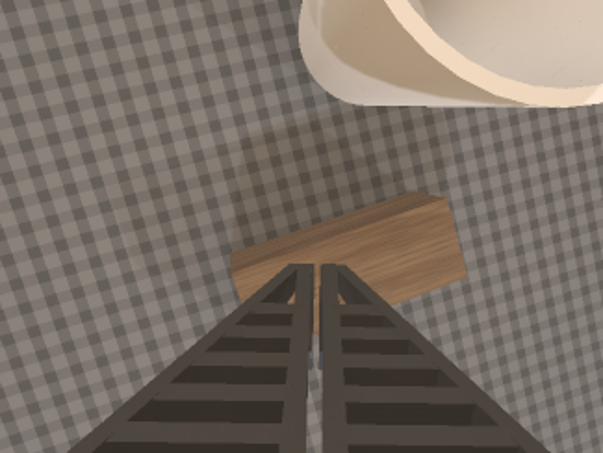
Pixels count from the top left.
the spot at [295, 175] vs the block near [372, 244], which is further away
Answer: the spot at [295, 175]
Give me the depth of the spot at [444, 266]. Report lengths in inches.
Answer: approximately 6.6 in
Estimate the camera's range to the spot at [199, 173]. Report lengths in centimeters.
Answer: approximately 18.2 cm
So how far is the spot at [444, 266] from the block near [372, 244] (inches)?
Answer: approximately 1.1 in
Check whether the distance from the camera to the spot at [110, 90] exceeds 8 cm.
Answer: yes
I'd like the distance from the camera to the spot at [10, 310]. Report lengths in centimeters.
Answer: approximately 18.0 cm
